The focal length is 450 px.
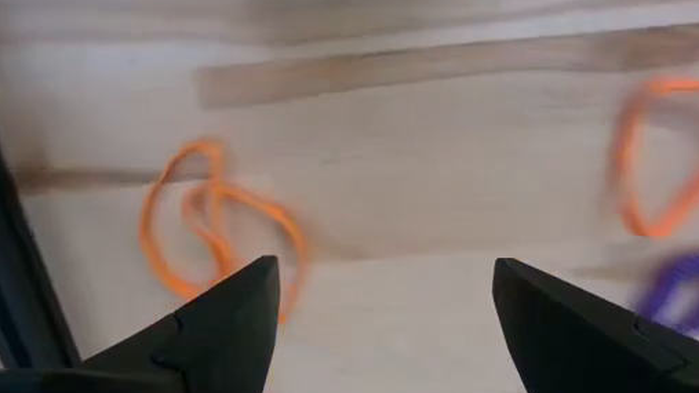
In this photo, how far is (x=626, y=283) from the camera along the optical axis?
0.214 metres

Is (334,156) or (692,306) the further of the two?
(692,306)

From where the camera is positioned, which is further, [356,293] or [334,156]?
[356,293]

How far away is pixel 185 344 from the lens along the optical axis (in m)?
0.064

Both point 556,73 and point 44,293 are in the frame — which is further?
point 44,293

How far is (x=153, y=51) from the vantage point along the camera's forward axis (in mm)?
166

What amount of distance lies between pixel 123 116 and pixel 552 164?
0.578ft

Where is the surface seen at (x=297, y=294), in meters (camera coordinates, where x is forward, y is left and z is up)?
(0.210, 0.025, -0.046)

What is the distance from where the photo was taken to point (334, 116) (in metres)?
0.178

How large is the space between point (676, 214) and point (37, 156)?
0.276 m

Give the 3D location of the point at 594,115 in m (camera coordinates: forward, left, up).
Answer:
(0.181, -0.099, 0.033)

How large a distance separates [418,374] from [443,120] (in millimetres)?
134

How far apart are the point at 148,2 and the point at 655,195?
0.726ft

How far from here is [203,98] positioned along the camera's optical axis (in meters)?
0.173

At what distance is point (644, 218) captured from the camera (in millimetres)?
201

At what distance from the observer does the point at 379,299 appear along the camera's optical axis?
21.3 centimetres

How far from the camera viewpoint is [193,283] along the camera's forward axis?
0.205m

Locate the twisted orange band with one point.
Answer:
(219, 219)
